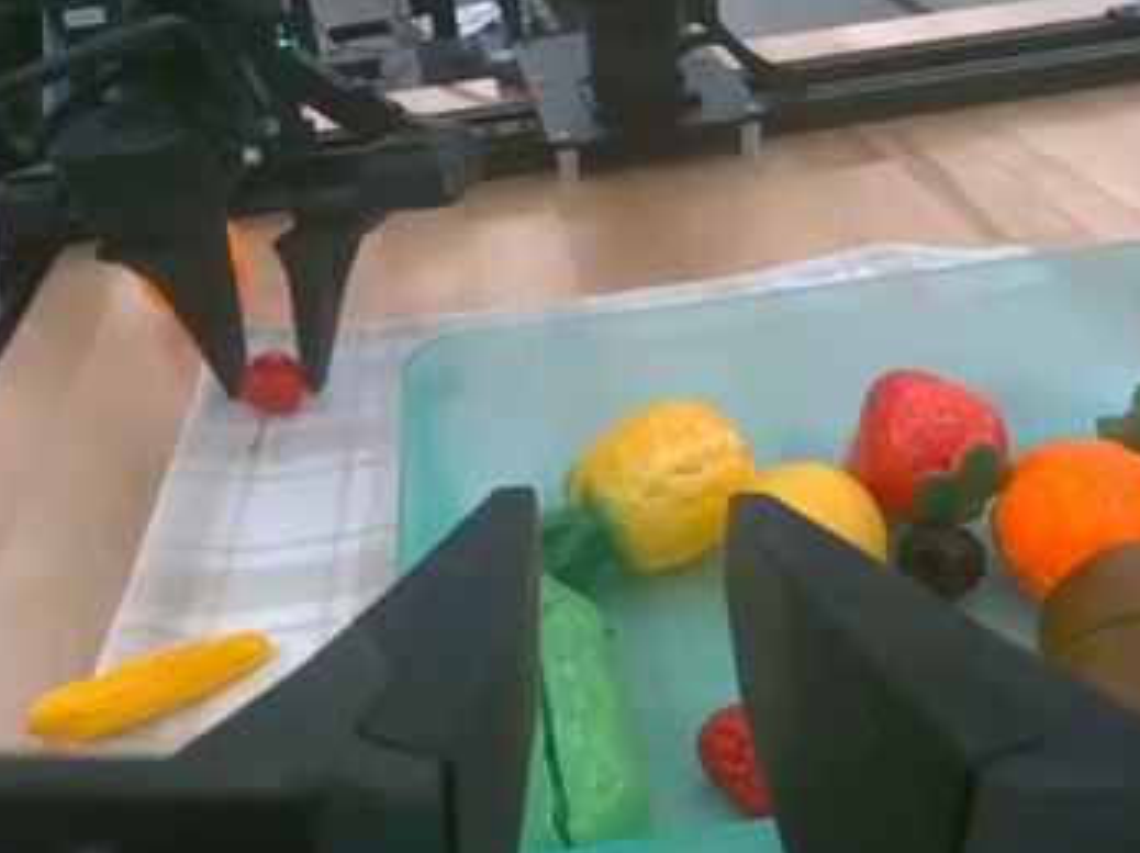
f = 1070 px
> When the strawberry @ 927,423 is dragged toward the photo's centre, which side of it leads, left or right?
Left.
> If the strawberry @ 927,423 and the green pod were swept rightward together in the camera's view, which of the strawberry @ 927,423 or the green pod would be at the back, liable to be bumped from behind?
The green pod.
